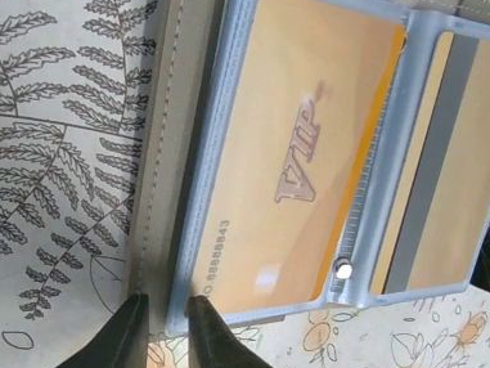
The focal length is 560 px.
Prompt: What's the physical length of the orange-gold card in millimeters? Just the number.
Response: 84

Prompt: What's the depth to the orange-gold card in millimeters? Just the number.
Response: 137

